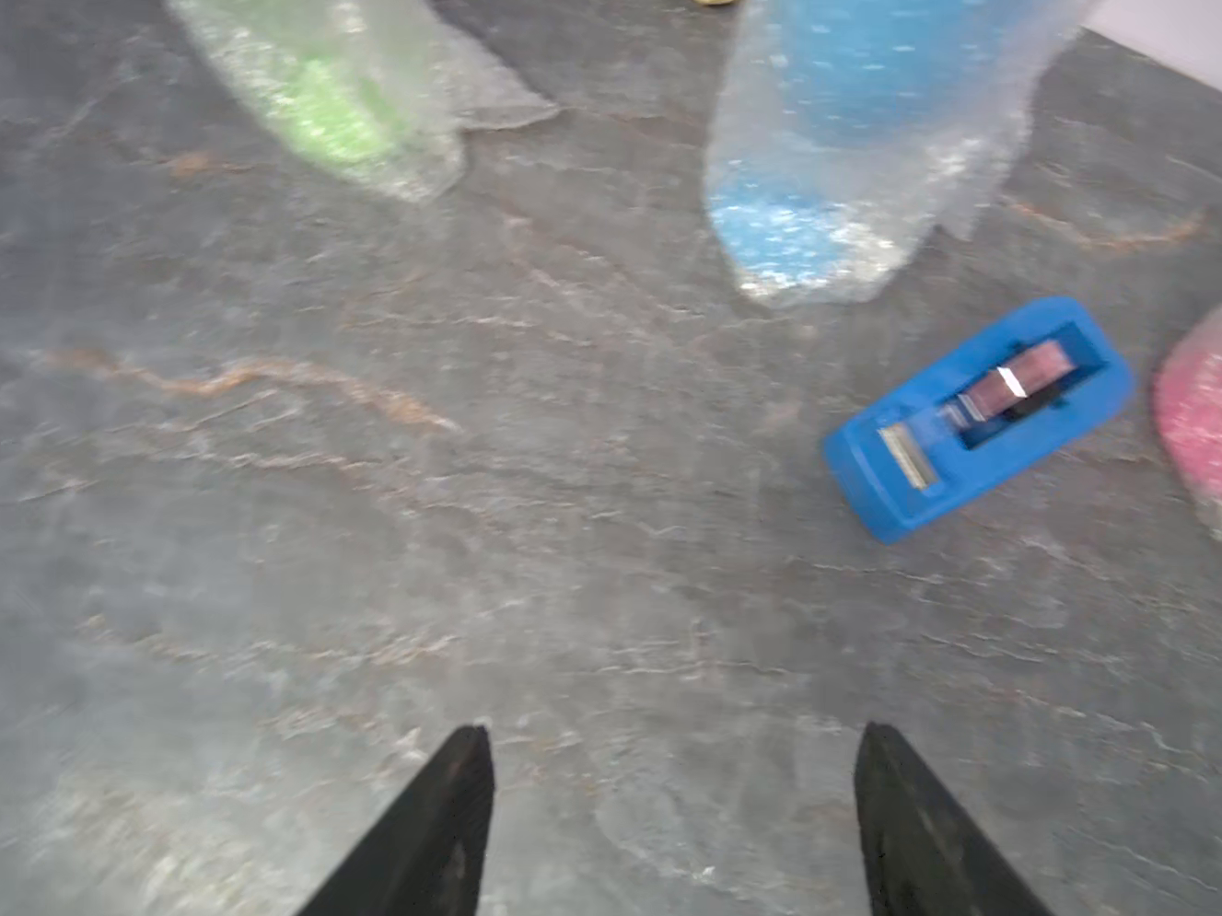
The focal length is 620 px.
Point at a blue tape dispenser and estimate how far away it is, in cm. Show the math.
Position in the image: (1035, 381)
Edges: (844, 492), (1107, 340)
Size in the image = √((1107 - 844)² + (492 - 340)²) = 304 px
True size ≈ 12.2 cm
Distance = focal length × true size / size in the image = 620 × 12.2 / 304 = 24.9 cm
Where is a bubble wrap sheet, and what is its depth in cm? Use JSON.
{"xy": [323, 40], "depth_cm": 24.5}
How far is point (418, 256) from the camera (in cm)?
29.9
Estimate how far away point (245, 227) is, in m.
0.296
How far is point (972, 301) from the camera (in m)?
0.321
